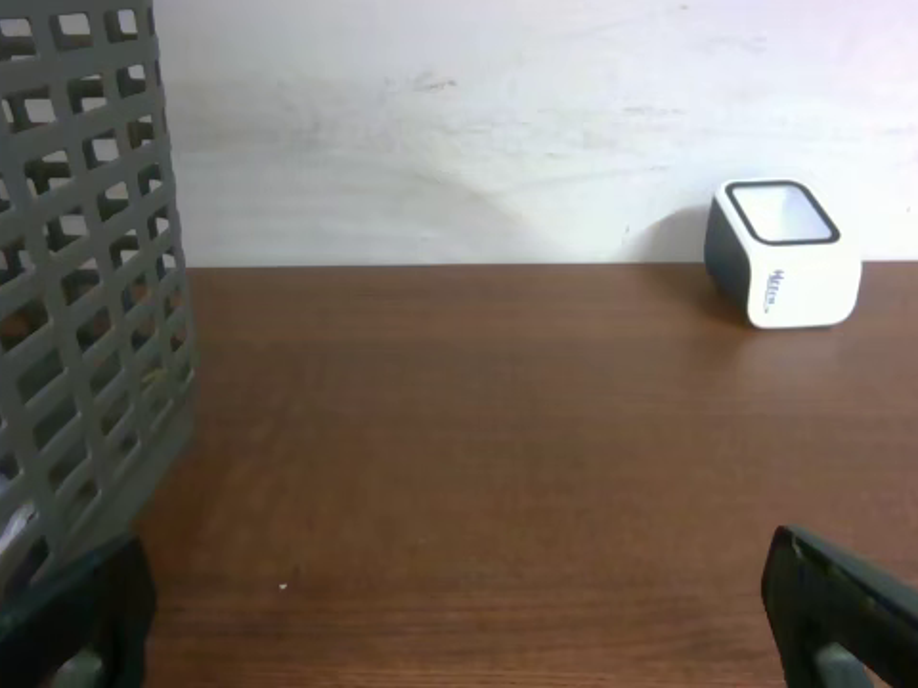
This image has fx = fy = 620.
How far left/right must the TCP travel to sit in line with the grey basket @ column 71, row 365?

That's 15.9 centimetres left.

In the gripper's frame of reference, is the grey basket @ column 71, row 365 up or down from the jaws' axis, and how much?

Move 4.6 centimetres down.

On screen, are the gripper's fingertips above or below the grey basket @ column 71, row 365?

The gripper's fingertips appear below the grey basket @ column 71, row 365 in the image.

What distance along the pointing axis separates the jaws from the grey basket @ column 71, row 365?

15.1 centimetres along the approach axis.

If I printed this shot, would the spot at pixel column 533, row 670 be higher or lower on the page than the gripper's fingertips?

The spot at pixel column 533, row 670 is lower in the shot.

